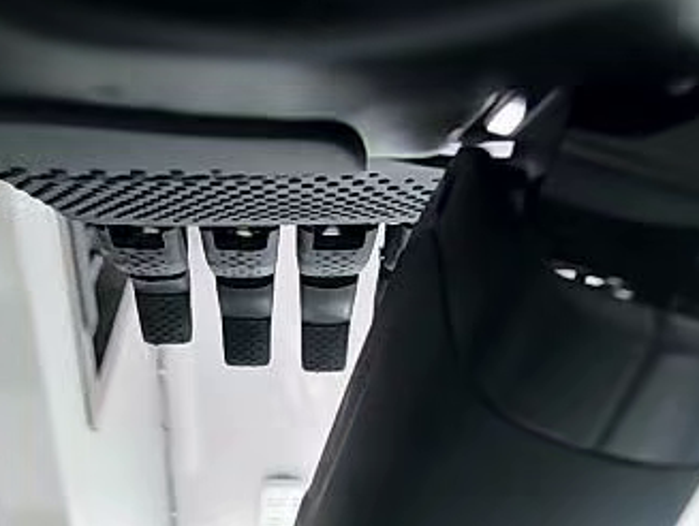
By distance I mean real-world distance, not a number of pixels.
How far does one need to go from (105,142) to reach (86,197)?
2.9 centimetres

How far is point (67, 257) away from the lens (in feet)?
0.924

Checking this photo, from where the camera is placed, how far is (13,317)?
26.0 centimetres

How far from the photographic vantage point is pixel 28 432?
0.917 ft

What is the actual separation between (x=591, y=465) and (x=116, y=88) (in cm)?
5.0

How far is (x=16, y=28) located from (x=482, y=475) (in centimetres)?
5.1

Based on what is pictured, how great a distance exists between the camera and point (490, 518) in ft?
0.179

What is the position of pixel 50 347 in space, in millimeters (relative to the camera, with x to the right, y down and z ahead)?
(-132, 37, 272)

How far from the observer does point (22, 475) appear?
0.286m

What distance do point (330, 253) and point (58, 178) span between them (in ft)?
0.262

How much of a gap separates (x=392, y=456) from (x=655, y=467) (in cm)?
2.1

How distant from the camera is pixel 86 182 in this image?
0.082m

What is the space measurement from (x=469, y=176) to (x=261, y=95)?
1.9 cm

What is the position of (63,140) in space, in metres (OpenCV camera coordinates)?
(-0.027, -0.012, 0.061)

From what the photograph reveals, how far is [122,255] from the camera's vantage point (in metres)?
0.141

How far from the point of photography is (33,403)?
0.899 ft

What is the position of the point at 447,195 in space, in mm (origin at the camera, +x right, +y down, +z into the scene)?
(9, -6, 60)

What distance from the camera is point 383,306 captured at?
0.205ft
